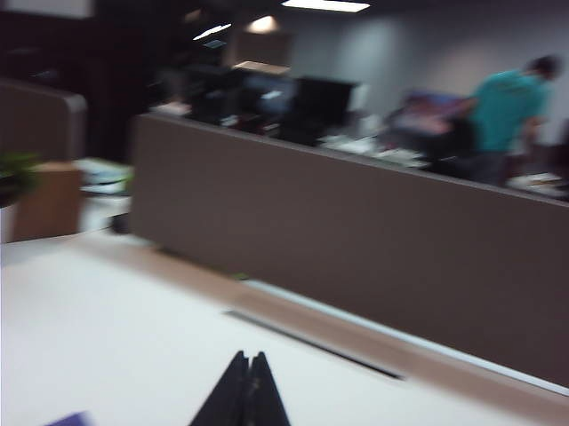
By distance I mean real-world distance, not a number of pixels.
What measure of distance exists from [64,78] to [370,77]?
3.523 meters

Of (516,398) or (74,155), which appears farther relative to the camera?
(74,155)

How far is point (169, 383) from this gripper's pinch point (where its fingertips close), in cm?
59.0

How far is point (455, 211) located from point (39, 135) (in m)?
1.065

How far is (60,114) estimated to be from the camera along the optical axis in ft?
3.526

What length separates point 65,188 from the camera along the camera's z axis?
1012 mm

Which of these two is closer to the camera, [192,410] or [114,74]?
[192,410]

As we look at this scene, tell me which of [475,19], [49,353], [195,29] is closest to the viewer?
[49,353]

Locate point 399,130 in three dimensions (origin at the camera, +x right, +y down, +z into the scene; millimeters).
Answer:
(888, -654, 3268)

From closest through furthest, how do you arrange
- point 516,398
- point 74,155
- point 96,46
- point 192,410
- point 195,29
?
point 192,410, point 516,398, point 74,155, point 96,46, point 195,29

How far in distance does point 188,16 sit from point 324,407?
5.068 metres

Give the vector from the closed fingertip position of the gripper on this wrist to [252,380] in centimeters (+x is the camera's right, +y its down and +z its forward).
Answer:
(0.0, 0.3, 0.1)

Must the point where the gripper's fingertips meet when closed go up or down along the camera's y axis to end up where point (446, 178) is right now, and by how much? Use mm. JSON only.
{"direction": "up", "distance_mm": 97}

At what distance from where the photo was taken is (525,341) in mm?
721

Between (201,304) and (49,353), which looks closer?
(49,353)

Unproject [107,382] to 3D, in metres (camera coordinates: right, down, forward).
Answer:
(-0.268, 0.252, 0.597)

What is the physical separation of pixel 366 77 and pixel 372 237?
4627 mm

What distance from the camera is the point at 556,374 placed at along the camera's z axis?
0.713 m

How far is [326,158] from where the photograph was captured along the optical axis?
31.78 inches

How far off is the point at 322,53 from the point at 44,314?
511.7 centimetres

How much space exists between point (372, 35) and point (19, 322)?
5.019 m

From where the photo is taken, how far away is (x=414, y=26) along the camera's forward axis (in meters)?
4.684

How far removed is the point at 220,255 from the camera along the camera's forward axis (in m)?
0.975

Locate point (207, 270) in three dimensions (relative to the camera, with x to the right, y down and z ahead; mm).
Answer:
(-199, 143, 983)

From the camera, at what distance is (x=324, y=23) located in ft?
16.926

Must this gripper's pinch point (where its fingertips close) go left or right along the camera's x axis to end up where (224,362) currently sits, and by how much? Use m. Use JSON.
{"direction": "left", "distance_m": 0.100}

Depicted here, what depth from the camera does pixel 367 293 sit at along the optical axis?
830 millimetres
